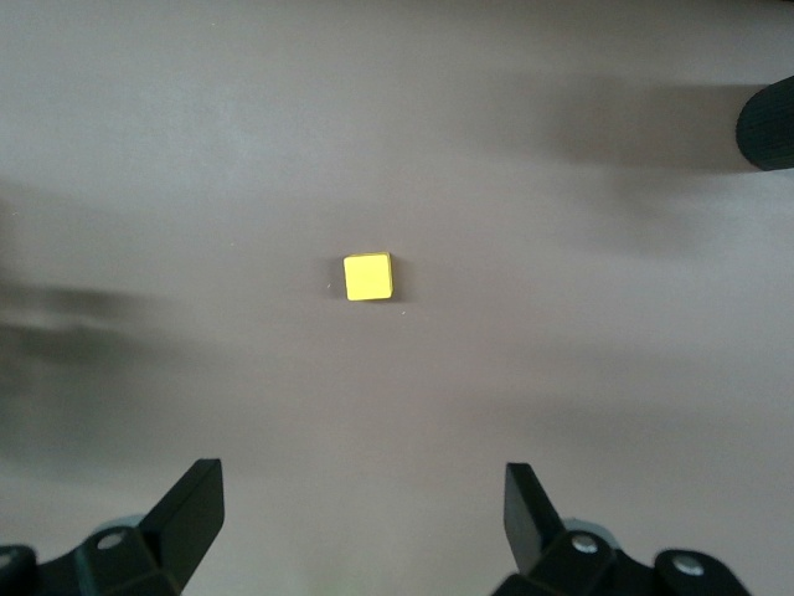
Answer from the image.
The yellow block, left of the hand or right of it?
Left
